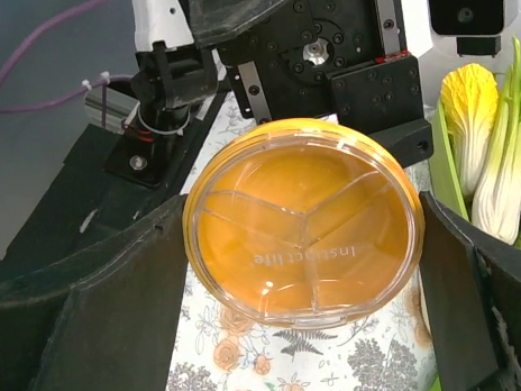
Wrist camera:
1. the depth at the lid at 304,215, in metres? Just the number.
0.136
2. Confirm or deny: the lid at 304,215 is wider than 0.17 m. Write 1 for yes and 0 for no.
0
